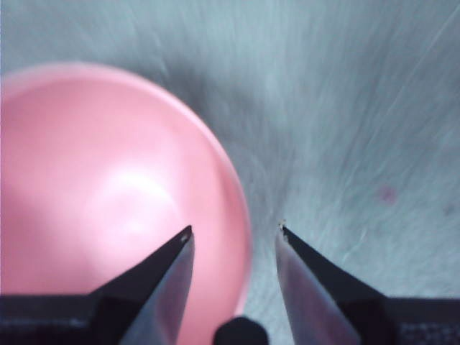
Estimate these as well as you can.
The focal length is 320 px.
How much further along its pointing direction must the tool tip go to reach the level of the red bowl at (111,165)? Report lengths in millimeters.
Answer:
approx. 81 mm
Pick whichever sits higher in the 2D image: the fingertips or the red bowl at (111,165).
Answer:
the red bowl at (111,165)
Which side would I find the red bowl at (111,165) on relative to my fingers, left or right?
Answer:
left
